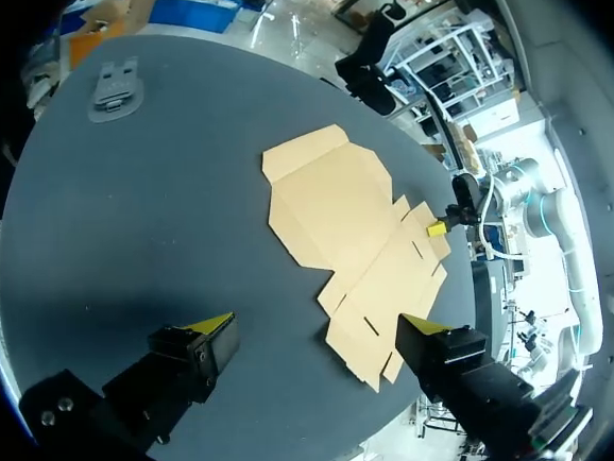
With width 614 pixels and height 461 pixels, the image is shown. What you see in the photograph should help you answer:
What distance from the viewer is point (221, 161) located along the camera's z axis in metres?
0.242

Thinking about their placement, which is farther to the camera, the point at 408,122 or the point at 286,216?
the point at 408,122

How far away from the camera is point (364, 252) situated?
339 mm

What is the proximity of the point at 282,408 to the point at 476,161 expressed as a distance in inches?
74.62

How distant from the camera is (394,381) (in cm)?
30.7

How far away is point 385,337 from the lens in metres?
0.317

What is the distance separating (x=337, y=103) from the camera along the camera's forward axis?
0.421 meters

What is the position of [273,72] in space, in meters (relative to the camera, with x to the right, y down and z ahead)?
(-0.065, -0.294, 0.338)

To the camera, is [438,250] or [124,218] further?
[438,250]

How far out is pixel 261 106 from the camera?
0.299 metres

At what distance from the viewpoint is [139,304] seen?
155 mm

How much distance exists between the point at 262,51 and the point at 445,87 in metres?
2.605

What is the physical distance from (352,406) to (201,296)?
26.0cm

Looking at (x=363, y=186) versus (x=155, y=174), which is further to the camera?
(x=363, y=186)

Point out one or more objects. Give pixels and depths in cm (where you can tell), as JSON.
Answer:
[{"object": "flat box", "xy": [350, 222], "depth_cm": 33.7}, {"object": "phone stand", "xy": [112, 88]}]

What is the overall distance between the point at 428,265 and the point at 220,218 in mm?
450

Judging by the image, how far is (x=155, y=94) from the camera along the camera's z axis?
204mm

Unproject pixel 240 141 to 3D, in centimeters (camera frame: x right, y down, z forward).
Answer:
(-8.6, -11.4, 26.3)
